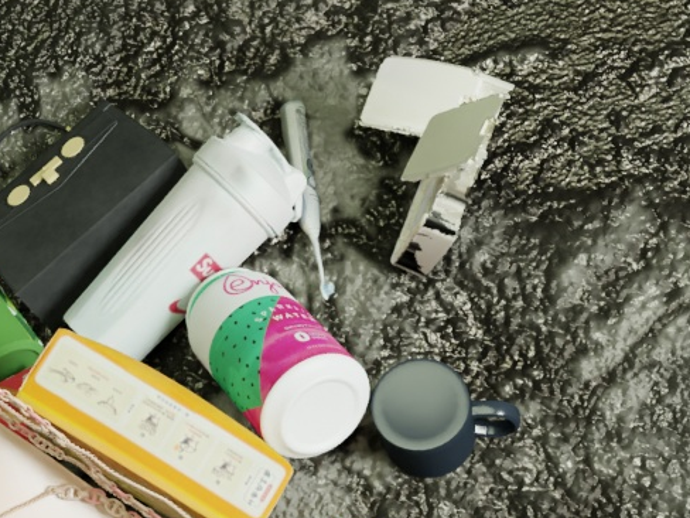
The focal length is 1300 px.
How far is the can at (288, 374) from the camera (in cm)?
99.2
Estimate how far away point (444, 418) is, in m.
0.934
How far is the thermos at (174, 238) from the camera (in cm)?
106.9
